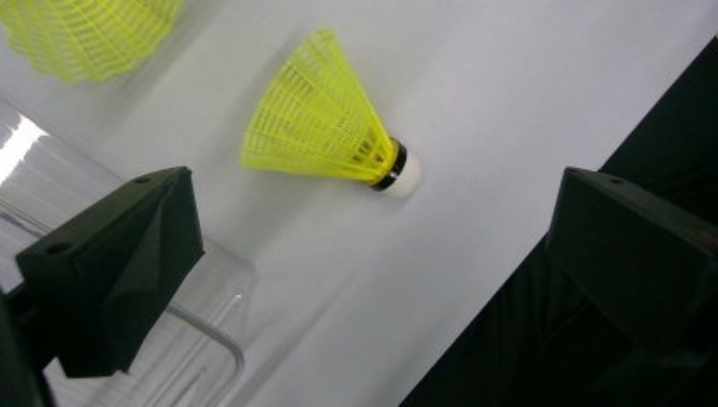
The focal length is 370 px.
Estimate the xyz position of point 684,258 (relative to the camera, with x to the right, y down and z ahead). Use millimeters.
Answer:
(55, 9, 61)

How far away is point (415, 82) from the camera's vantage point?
0.191 metres

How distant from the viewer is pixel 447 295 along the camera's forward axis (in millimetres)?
219

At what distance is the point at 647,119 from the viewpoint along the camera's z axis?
28.3 cm

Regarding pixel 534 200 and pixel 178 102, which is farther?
pixel 534 200

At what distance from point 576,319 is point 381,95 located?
24.5 centimetres

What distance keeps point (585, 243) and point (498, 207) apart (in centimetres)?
13.5

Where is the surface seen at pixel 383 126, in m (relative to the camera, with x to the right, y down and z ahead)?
(0.013, -0.040, 0.192)

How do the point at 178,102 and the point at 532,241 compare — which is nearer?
the point at 178,102

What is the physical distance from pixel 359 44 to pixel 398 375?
0.189 meters

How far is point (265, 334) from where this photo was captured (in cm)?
20.0

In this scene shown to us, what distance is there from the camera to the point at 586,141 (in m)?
0.218

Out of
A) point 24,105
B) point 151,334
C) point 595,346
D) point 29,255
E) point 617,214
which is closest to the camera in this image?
point 29,255

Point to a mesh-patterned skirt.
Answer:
(319, 128)

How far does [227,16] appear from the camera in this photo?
0.167m

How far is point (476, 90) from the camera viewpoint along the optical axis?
19.9 centimetres

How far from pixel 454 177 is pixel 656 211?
0.451ft

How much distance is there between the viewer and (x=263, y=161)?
0.182 metres
